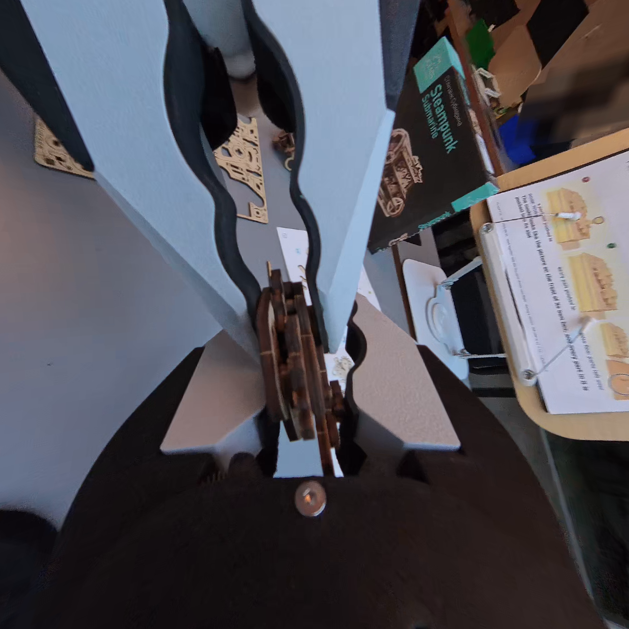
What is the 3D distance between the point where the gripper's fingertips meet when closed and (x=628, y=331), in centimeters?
36.8

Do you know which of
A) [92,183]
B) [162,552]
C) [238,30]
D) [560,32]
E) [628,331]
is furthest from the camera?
[560,32]

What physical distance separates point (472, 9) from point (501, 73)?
0.814 meters

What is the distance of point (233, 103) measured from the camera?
8.2cm

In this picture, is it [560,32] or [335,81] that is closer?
[335,81]

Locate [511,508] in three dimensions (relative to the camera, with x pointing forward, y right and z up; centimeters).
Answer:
(5.2, 3.9, -3.8)

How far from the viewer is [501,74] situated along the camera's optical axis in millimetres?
1617

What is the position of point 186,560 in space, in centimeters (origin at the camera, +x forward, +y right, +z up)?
(4.3, -2.1, -4.0)

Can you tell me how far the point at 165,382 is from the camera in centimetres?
8.0

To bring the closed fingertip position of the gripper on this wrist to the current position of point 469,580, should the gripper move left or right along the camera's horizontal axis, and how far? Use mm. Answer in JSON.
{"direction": "right", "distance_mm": 26}

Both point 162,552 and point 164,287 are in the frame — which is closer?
point 162,552

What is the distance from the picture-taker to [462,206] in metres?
0.304

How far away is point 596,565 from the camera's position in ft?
10.077

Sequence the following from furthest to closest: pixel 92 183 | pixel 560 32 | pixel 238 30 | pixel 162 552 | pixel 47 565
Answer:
pixel 560 32 → pixel 92 183 → pixel 47 565 → pixel 238 30 → pixel 162 552

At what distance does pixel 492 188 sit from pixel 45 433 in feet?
1.420

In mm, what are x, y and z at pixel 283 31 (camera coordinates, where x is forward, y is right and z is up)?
(51, -6, 55)

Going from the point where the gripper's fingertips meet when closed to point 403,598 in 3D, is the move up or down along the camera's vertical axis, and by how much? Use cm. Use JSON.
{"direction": "down", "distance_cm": 5.5}

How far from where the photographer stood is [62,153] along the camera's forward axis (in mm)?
190

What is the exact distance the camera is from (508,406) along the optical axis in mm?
2680

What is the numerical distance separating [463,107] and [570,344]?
0.297 metres

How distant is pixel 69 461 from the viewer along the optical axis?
16.0 centimetres

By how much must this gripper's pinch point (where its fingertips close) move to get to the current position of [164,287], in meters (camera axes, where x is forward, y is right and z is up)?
(0.062, -0.120, 0.009)

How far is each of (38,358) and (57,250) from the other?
72 millimetres

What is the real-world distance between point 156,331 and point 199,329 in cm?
3.2

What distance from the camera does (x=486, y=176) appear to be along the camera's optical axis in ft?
0.919

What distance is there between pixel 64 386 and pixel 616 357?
1.647 ft

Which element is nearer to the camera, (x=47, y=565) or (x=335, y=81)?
(x=335, y=81)
